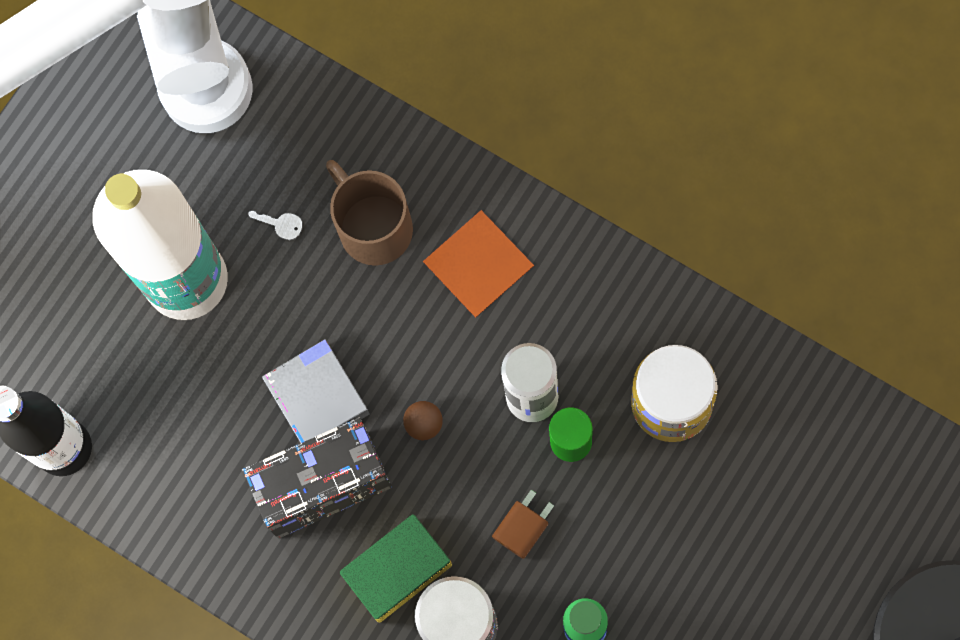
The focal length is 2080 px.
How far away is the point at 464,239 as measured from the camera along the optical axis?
2161 mm

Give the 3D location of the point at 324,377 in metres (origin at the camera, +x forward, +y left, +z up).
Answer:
(2.107, 0.158, -0.058)

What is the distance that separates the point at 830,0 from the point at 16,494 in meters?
1.44

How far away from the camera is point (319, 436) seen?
80.24 inches

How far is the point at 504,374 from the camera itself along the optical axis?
6.531 feet

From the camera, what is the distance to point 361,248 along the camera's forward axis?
2.10m

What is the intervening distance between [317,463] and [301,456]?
0.02 metres

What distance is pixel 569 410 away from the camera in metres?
2.04

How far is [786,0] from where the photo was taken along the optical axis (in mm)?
3191

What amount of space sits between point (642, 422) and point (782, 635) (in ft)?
0.82

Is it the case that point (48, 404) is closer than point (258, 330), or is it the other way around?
point (48, 404)

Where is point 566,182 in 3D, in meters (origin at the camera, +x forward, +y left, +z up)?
(3.138, -0.131, 0.208)

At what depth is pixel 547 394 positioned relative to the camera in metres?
2.01

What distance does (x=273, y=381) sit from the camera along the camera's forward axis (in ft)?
6.92

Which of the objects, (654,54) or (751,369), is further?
(654,54)

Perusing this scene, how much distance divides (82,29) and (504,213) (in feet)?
1.61

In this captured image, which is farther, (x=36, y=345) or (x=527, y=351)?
(x=36, y=345)

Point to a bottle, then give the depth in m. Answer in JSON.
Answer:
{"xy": [585, 620], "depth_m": 1.949}

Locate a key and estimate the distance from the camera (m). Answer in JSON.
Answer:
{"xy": [282, 224], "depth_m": 2.173}
